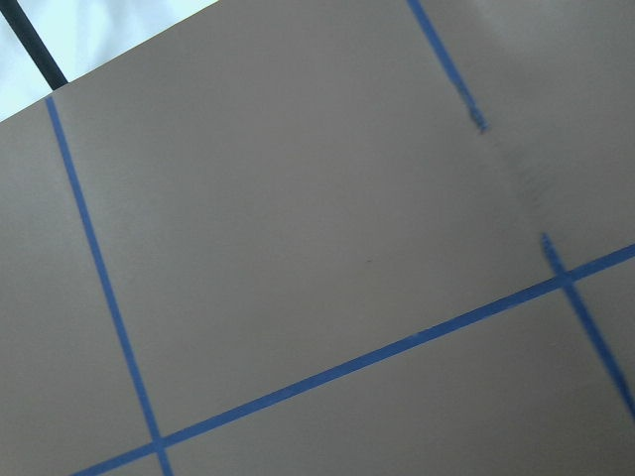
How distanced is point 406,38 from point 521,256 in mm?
229

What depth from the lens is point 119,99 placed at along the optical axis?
50.0 cm

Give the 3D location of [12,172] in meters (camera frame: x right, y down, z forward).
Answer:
(-0.345, -0.077, 0.519)

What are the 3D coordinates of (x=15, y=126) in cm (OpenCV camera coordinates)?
(-34.6, -13.0, 52.5)

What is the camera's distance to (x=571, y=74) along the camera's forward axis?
400 mm

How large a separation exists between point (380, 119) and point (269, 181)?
0.398 ft

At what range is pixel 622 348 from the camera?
36.5cm

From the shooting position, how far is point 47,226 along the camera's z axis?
49.9cm

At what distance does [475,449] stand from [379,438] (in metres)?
0.079

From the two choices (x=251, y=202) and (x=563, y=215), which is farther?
(x=251, y=202)

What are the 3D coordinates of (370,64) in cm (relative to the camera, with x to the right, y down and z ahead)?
(5.1, -16.8, 44.2)

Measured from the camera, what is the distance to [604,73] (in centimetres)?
39.5

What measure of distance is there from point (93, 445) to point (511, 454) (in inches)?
15.34

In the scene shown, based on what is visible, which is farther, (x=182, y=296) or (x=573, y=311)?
(x=182, y=296)

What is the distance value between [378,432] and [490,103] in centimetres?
30.7

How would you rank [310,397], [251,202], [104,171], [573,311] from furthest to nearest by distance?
1. [104,171]
2. [251,202]
3. [310,397]
4. [573,311]

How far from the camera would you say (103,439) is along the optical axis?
0.454 m

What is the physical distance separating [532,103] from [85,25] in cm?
52.4

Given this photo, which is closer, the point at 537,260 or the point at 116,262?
the point at 537,260

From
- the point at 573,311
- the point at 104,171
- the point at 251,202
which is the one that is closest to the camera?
the point at 573,311

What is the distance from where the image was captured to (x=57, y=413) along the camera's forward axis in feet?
1.538

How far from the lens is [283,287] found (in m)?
0.433

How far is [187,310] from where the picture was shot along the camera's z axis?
45.1cm
